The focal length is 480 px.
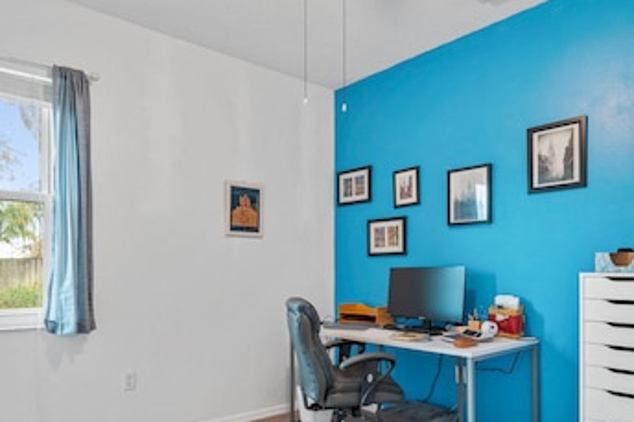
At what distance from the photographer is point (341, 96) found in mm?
4473

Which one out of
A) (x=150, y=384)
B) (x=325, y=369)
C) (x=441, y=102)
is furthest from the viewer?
(x=441, y=102)

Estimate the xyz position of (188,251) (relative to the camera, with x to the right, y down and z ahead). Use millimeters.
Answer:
(-928, 304, 3420)

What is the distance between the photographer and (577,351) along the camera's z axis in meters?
2.80

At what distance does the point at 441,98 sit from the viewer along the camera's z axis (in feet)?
12.0

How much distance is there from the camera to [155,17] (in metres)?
3.25

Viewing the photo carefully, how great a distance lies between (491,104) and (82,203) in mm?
2676

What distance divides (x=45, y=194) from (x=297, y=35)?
6.48 ft

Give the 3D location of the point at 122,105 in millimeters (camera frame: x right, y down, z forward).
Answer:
(-1271, -664, 3191)

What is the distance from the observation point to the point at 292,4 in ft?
10.3

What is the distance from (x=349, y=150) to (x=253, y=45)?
121 cm

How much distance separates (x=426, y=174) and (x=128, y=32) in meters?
2.28

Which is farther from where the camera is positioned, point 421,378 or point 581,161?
point 421,378

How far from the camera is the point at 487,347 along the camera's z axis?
2607 millimetres

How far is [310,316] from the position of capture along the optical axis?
259 cm

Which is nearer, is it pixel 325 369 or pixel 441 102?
pixel 325 369

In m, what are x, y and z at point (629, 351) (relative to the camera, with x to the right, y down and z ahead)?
(1.42, 0.65, 2.20)

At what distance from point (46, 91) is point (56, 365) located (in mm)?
1641

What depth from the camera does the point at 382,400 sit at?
8.57ft

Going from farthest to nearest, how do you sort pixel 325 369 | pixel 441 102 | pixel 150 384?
1. pixel 441 102
2. pixel 150 384
3. pixel 325 369

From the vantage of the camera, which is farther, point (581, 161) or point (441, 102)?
point (441, 102)

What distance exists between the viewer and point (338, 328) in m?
3.37

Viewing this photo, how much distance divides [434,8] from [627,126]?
1.31 m
